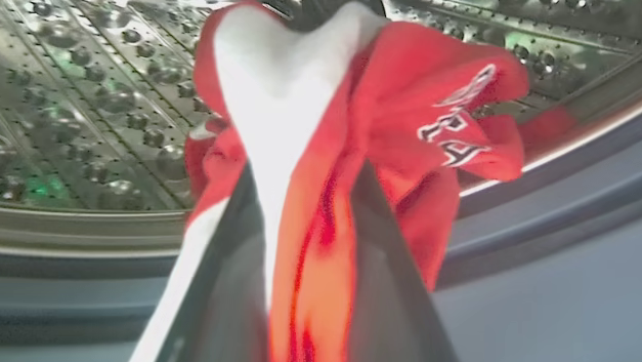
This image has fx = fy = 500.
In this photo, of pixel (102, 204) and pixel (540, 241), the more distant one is pixel (102, 204).
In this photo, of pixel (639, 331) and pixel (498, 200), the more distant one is pixel (498, 200).
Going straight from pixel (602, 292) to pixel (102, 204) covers 19.5 centimeters.
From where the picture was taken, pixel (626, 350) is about 16.2 centimeters away.
